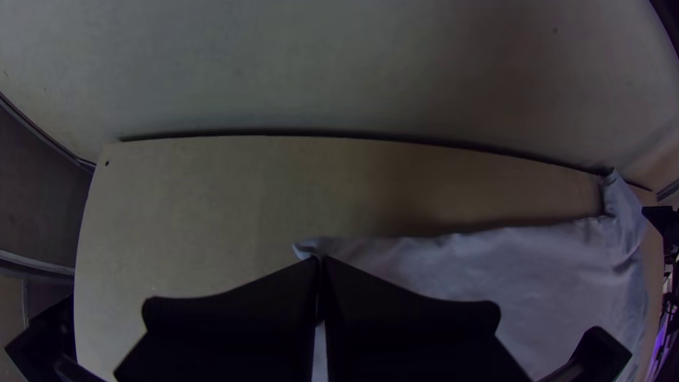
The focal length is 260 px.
Question: The spot at pixel (113, 291) vs the spot at pixel (402, 29): is the first one farther from the camera? Answer yes or no.
Answer: Yes.

Question: The spot at pixel (498, 122) or the spot at pixel (427, 290), farther from camera?
Answer: The spot at pixel (498, 122).

Question: Need depth of the spot at pixel (444, 282) from the camera.
Answer: I'd estimate 7.6 inches.

Question: The spot at pixel (460, 126) nearer to the lens than the spot at pixel (470, 289)? Answer yes or no.
Answer: No.

Question: distance the spot at pixel (402, 29) and the spot at pixel (427, 290)
Answer: Looks like 7.6 inches.

Question: Tell me the distance between the spot at pixel (498, 122) and the spot at pixel (113, 291).
Answer: I'd say 16.7 inches.

